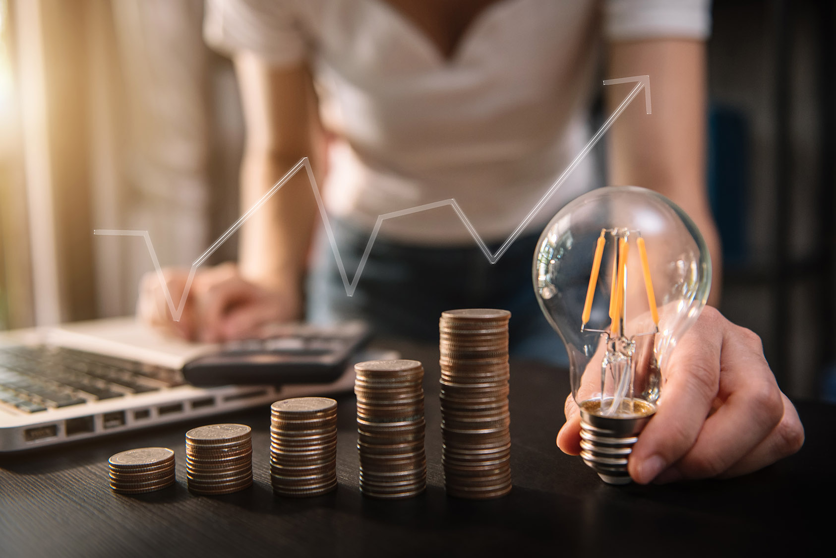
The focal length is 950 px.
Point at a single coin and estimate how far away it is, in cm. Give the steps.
Position in the image: (388, 365)
Opposite edges: (354, 366), (421, 365)
Size in pixels = √((421 − 354)² + (366 − 365)²) = 67 px
Physical size ≈ 2.4 cm
Depth = focal length × physical size / size in pixels = 950 × 2.4 / 67 = 34.0 cm
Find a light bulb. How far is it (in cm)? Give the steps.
Position in the image: (619, 309)
Opposite edges: (609, 482), (626, 186)
Size in pixels = √((626 − 609)² + (482 − 186)²) = 296 px
Physical size ≈ 11.0 cm
Depth = focal length × physical size / size in pixels = 950 × 11.0 / 296 = 35.3 cm
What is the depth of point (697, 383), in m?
0.326
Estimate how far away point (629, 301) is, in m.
0.351
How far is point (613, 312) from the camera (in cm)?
35.0
